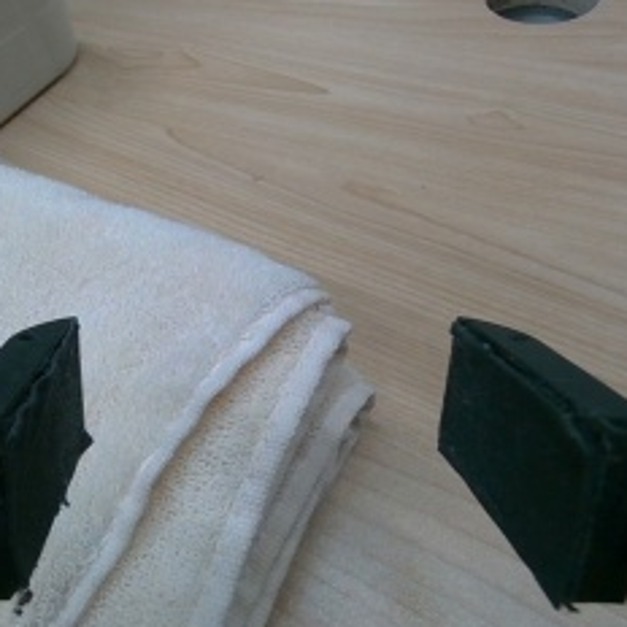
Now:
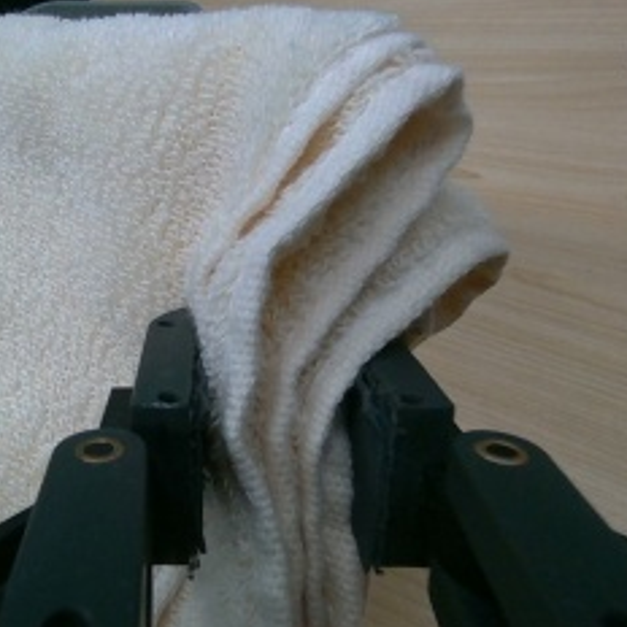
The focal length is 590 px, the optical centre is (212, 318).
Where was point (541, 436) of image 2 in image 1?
[355, 351]
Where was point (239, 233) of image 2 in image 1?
moved
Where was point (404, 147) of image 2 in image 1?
moved
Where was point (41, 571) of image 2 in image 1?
on the gripper
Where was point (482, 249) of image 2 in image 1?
moved
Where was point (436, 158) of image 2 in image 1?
moved
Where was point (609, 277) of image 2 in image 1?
[441, 193]
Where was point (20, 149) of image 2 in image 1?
moved
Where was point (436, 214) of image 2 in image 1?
moved
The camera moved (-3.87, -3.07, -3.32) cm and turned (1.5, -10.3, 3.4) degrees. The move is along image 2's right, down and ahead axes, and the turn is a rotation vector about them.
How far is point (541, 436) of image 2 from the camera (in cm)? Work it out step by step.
Match in image 1: (355, 351)
Lens distortion: small
Without the rotation = (355, 351) rotated by (-1.5, 10.3, -3.4) degrees = (476, 357)
Parallax in y = 357 - 436 = -79 px
Pixels from centre = 357 - 318 = 39 px
Depth = (focal length * move down - pixels from centre * move ahead) / parallax = (590 * (-3.07) - 39 * (-3.32)) / (-79) = (-1811.3 - (-129.48)) / (-79) = -1681.82 / (-79) = 21.3 cm
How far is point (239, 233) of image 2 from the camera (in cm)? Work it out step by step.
Match in image 1: it moved, so can't triangulate
Estimated depth ~ 8.1 cm
